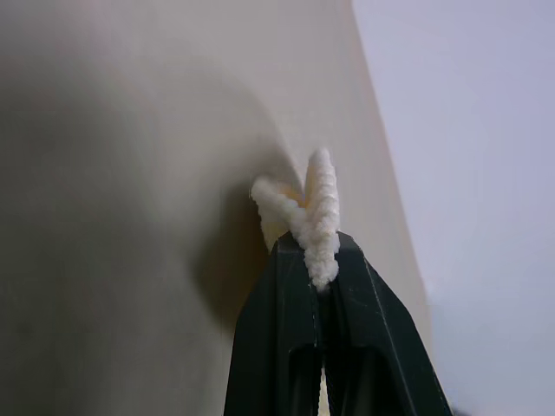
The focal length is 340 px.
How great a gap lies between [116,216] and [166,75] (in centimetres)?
4.6

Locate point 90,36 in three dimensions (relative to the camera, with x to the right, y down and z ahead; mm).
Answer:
(-44, -40, 79)

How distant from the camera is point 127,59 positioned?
0.284 ft

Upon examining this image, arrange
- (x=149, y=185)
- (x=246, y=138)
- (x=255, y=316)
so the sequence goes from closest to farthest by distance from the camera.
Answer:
1. (x=255, y=316)
2. (x=149, y=185)
3. (x=246, y=138)

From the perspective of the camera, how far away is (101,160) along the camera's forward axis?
2.96 inches

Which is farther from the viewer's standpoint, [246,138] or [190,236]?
[246,138]

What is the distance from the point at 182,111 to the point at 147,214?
0.115 ft

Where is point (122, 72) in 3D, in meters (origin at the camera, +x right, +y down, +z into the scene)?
(-0.039, -0.034, 0.084)

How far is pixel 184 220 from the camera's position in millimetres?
93

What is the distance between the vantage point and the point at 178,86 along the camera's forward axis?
10.1 centimetres

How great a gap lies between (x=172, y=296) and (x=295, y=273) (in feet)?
0.114

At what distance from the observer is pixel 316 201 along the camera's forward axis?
8.5 cm

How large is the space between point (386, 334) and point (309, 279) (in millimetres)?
17

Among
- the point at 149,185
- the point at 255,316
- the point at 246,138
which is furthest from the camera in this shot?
the point at 246,138

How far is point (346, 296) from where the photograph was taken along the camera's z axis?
0.209 feet

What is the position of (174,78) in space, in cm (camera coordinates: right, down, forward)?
(-3.0, -3.9, 10.0)

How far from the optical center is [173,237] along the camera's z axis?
0.089 metres

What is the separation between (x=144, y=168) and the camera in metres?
0.084

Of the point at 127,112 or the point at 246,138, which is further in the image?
the point at 246,138

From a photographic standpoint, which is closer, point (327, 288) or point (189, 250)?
point (327, 288)

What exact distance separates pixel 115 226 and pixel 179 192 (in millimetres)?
22

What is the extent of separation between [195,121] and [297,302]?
2.65 inches

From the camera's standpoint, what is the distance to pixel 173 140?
0.094 m
